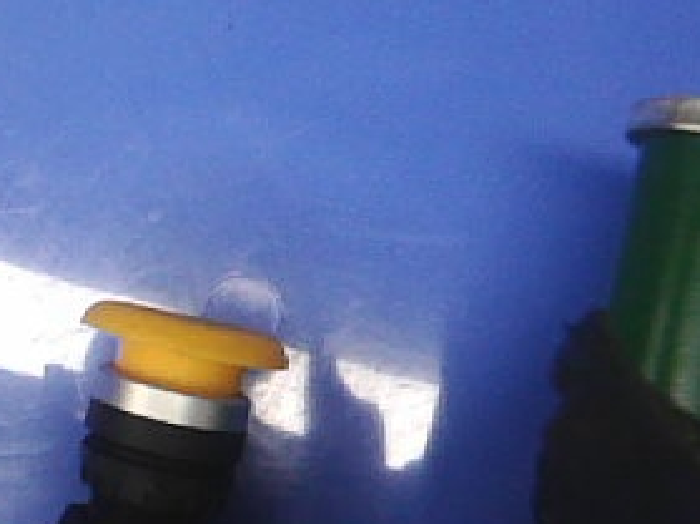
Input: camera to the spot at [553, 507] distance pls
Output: Roughly 11.8 centimetres.
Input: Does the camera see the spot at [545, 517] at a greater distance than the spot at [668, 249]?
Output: Nope.
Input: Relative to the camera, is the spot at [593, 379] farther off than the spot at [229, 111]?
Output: Nope.
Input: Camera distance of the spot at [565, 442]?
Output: 11.6 centimetres.
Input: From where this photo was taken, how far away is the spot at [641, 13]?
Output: About 26.7 centimetres.
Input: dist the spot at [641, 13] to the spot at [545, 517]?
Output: About 17.1 centimetres, straight-line.
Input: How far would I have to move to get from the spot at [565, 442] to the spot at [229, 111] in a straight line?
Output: Around 15.4 centimetres, point to point.
